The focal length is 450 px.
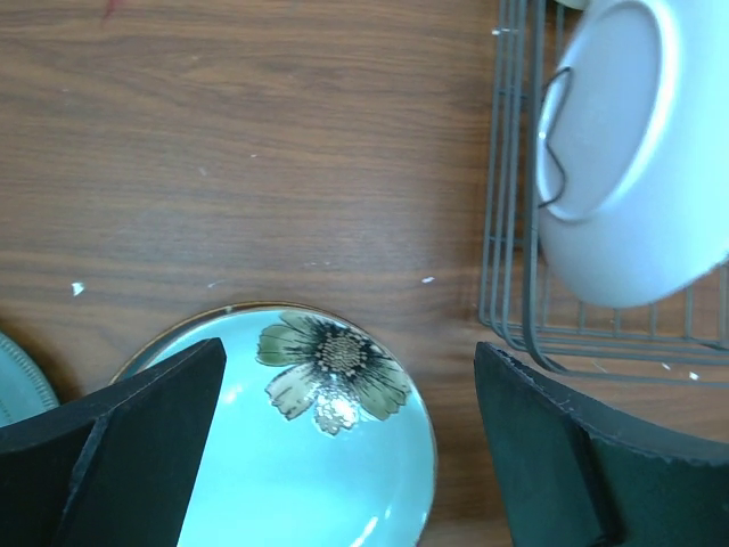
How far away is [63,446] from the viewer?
7.0cm

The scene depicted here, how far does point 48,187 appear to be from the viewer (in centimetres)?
28.2

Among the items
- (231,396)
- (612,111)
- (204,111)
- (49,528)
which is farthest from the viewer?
(204,111)

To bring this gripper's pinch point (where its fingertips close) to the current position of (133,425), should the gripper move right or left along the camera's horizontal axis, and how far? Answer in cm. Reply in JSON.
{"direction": "left", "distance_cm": 4.1}

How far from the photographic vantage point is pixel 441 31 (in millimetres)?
339

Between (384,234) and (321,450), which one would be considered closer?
(321,450)

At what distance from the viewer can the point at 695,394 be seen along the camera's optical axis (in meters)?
0.362

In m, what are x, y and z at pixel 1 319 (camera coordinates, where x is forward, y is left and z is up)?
(0.273, 0.230, -0.026)

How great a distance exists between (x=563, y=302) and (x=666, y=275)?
0.149m

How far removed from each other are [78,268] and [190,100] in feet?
0.437

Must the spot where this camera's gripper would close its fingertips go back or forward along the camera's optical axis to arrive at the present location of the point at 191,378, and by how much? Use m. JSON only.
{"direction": "back", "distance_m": 0.028}

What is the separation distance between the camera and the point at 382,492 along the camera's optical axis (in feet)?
0.934

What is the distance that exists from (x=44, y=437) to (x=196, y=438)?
5.7cm

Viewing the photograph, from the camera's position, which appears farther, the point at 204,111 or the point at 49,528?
the point at 204,111

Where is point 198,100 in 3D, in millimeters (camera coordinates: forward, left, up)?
(302, 119, 121)

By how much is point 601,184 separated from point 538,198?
0.056m

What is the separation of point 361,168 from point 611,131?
16.2cm

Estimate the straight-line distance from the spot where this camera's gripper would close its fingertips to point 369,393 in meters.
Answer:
0.147

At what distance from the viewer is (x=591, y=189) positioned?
23.0cm

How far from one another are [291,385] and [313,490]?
6.8cm

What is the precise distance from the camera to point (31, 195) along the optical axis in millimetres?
280

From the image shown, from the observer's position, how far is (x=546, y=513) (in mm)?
89

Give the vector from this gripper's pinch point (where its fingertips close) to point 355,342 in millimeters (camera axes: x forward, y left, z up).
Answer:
(128, 2, -16)

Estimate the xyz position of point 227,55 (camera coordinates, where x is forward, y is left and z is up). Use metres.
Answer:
(0.307, 0.101, 0.155)

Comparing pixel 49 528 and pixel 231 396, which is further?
pixel 231 396

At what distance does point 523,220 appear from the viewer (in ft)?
1.119

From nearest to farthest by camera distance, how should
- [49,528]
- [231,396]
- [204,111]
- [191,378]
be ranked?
1. [49,528]
2. [191,378]
3. [231,396]
4. [204,111]
